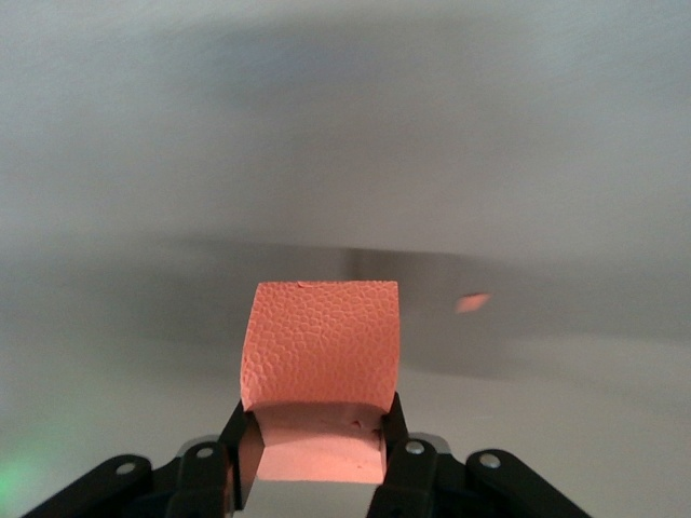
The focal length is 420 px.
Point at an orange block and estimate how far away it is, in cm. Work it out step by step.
Pixel: (320, 353)
Opposite edges: (316, 479), (322, 283)
Apparent size = sqrt((322 - 316)^2 + (479 - 283)^2) = 196 px
Actual size: about 8.2 cm
Depth = focal length * actual size / apparent size = 420 * 8.2 / 196 = 17.6 cm
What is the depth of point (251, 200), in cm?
23.9
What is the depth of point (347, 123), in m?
0.206
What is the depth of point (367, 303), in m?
0.175
